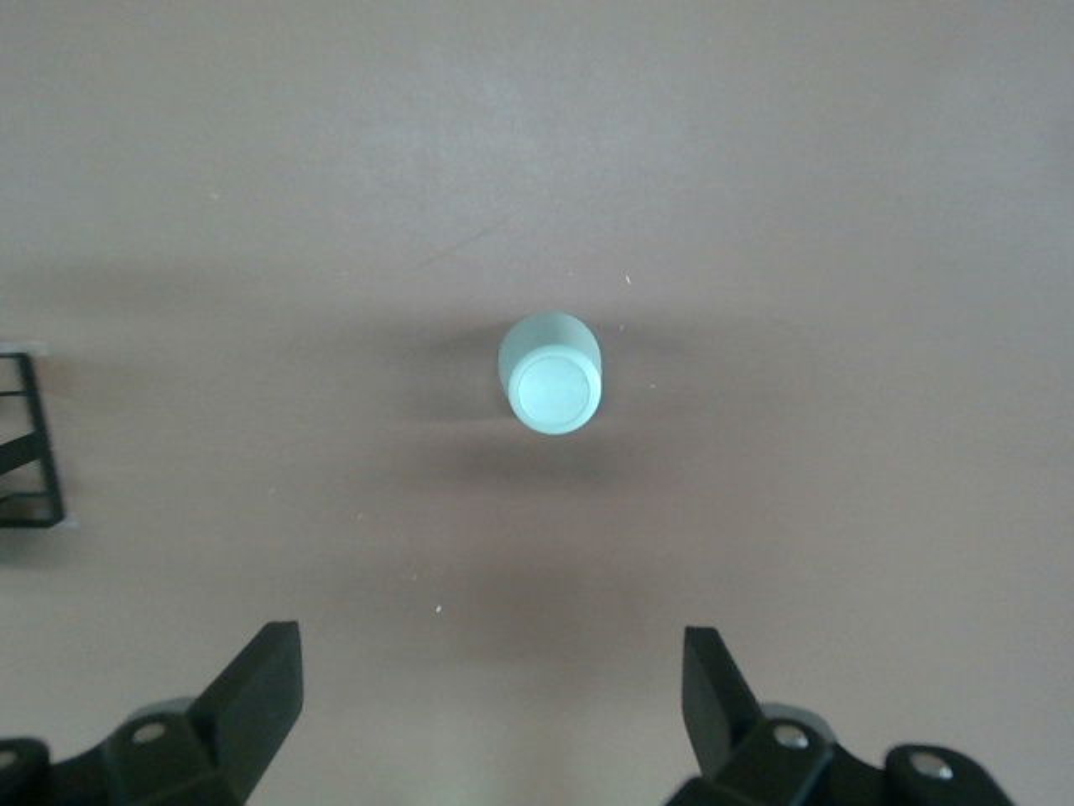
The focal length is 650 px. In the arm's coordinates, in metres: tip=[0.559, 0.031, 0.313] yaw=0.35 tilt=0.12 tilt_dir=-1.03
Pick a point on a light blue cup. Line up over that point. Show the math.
Light blue cup: pixel (549, 353)
Spot straight below the gripper: (510, 412)
Offset right in the picture ≈ 0.025 m
Offset up in the picture ≈ 0.036 m
Picture right, in the arm's axes = (cos(yaw), sin(yaw)) = (cos(0.35), sin(0.35)) = (0.939, 0.343)
Picture up, in the arm's axes = (-sin(yaw), cos(yaw)) = (-0.343, 0.939)
Move = offset right × picture right + offset up × picture up = 0.025 × (0.939, 0.343) + 0.036 × (-0.343, 0.939) = (0.011, 0.042) m
New position = tip + move = (0.559, 0.031) + (0.011, 0.042) = (0.570, 0.073) m
Distance to move = √(0.011² + 0.042²) = 0.043 m
Lined up before moving (within 0.02 m)? 0.043 ≥ 0.02, so no
